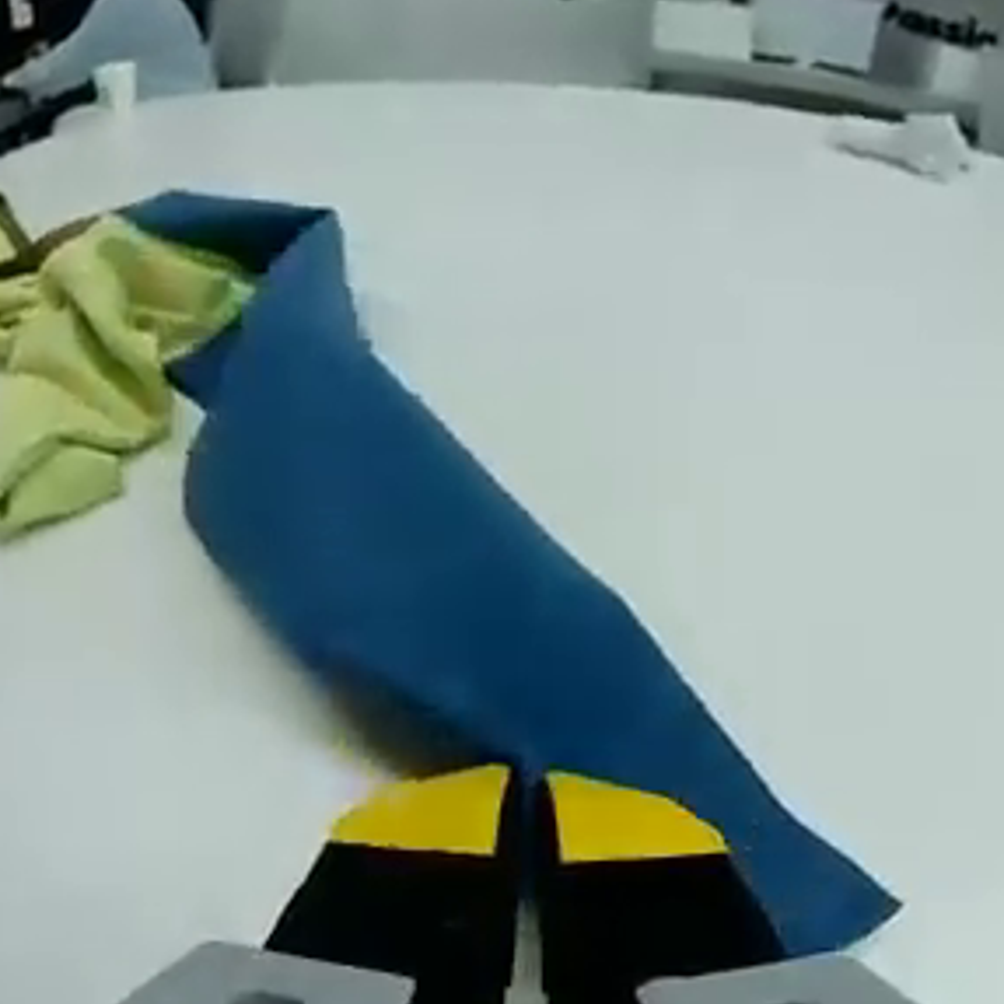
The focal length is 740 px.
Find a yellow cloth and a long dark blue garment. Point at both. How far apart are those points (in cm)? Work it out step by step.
Yellow cloth: pixel (78, 337), depth ≈ 24.7 cm
Long dark blue garment: pixel (358, 529), depth ≈ 16.5 cm
Offset across the image ≈ 14.4 cm
Depth offset = 24.7 - 16.5 = 8.2 cm
Total distance = sqrt(offset across the image^2 + depth offset^2) = sqrt(14.4^2 + 8.2^2) = 16.6 cm
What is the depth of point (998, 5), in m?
1.802
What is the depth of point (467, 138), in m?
0.617
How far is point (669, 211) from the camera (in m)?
0.448
